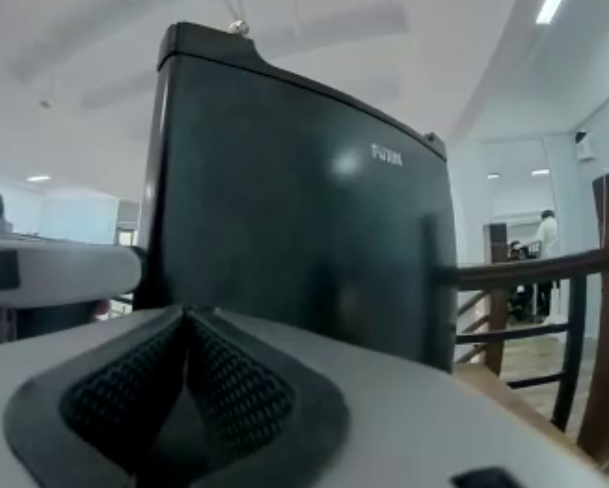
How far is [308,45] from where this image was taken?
129.84 inches

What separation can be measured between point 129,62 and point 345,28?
322.8 cm

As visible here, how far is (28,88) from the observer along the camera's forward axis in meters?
2.585

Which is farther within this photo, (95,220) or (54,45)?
(95,220)

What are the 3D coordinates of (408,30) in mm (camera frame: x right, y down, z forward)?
(1608, -2606, 3203)

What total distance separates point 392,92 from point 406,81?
39.2cm

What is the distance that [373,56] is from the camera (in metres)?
3.719

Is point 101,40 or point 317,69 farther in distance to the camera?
point 317,69

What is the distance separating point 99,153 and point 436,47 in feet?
22.012

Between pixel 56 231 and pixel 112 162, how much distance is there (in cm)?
249.8

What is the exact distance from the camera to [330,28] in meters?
3.131

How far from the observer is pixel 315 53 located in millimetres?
3490

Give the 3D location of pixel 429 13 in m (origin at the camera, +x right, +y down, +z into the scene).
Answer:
(1.833, -2.643, 2.937)

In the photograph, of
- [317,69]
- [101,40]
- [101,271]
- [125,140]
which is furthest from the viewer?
[125,140]

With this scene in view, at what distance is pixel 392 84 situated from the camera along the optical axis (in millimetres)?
4491

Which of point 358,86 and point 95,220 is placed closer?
point 358,86

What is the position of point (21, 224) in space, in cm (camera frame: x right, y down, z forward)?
(-694.6, -1.0, 478.3)

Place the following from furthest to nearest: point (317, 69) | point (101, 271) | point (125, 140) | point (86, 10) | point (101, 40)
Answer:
point (125, 140) → point (317, 69) → point (101, 40) → point (86, 10) → point (101, 271)

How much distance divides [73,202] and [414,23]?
8.069 metres

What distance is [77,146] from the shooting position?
4.372 m

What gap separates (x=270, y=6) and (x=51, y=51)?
126.56 inches

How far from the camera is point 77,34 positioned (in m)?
2.078

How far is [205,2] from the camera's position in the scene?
2.312 metres
